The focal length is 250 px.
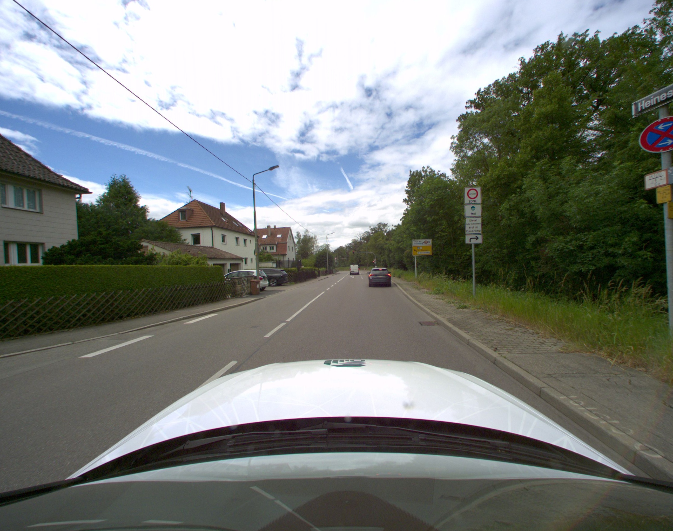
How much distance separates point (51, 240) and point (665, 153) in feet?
73.9

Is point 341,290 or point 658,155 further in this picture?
point 341,290

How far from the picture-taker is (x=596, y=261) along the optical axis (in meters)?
10.0

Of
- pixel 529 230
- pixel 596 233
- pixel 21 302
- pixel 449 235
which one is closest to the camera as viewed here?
pixel 21 302

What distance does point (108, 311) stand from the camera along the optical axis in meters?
7.77

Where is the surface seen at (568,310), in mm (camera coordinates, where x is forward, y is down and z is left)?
(4677, 857, -4221)

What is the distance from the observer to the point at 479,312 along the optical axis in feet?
25.0

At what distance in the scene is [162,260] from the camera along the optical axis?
1721 centimetres

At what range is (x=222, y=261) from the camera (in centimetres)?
2231

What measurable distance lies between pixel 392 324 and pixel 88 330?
28.4 ft

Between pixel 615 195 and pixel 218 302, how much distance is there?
51.2 ft

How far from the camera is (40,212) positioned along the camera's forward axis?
1352cm

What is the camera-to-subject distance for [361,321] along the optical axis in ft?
24.4

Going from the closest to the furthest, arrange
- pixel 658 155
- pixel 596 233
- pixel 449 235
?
pixel 658 155 < pixel 596 233 < pixel 449 235

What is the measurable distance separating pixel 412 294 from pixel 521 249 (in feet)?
27.7

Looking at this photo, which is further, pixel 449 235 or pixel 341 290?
pixel 449 235

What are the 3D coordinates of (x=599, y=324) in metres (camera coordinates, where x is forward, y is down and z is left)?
(4.09, 0.98, -4.19)

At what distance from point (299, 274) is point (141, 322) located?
20991 mm

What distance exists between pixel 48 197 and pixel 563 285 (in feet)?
90.3

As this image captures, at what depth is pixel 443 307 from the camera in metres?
8.74

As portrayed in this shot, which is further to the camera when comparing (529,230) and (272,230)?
(272,230)

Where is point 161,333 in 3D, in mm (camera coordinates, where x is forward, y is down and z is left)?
(6734, 1842, 4803)

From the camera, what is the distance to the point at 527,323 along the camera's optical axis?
5.59 metres
